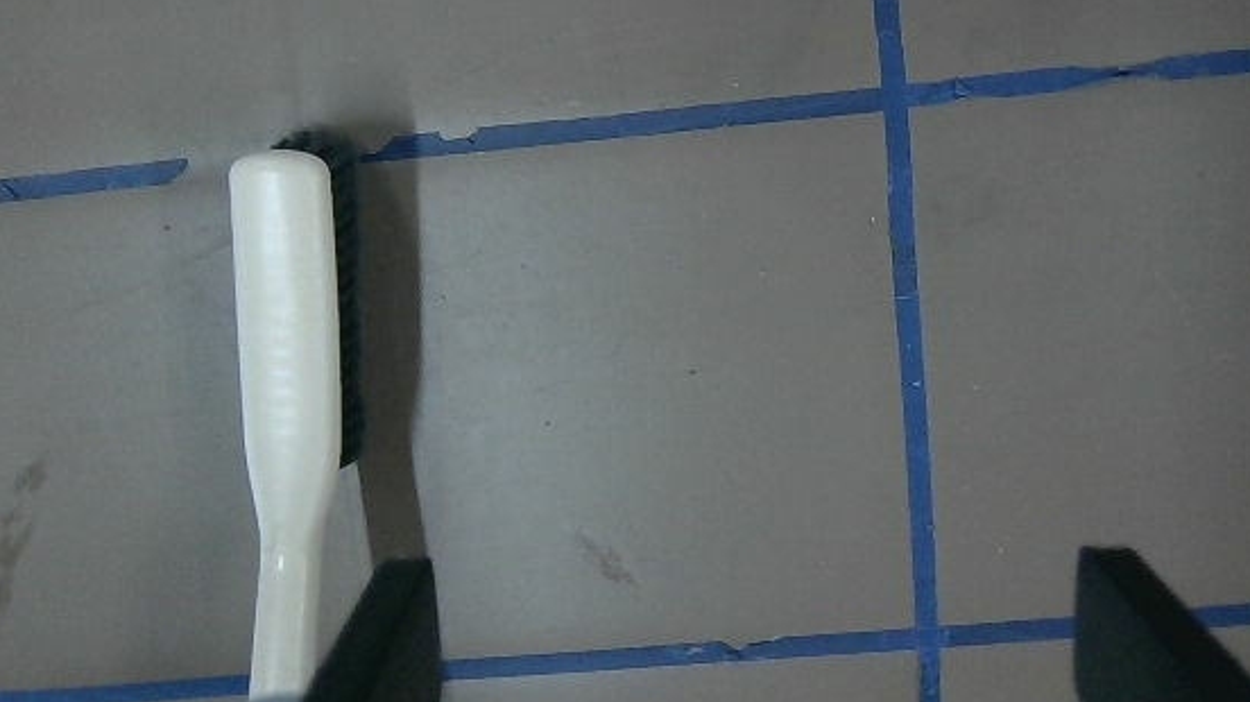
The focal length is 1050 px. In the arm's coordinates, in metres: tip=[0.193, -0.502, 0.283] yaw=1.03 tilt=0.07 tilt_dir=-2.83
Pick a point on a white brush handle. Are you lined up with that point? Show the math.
White brush handle: pixel (286, 279)
Going straight down, the gripper lands at: (737, 290)
Offset right in the image ≈ -0.172 m
Offset up in the image ≈ 0.016 m
Image right, in the arm's axes = (cos(yaw), sin(yaw)) = (cos(1.03), sin(1.03)) = (0.515, 0.857)
Image up, in the arm's axes = (-sin(yaw), cos(yaw)) = (-0.857, 0.515)
Move = offset right × image right + offset up × image up = -0.172 × (0.515, 0.857) + 0.016 × (-0.857, 0.515) = (-0.102, -0.139) m
New position = tip + move = (0.193, -0.502) + (-0.102, -0.139) = (0.091, -0.641) m
Distance to move = √((-0.102)² + (-0.139)²) = 0.172 m
Lined up (within 0.02 m)? 0.172 ≥ 0.02, so no
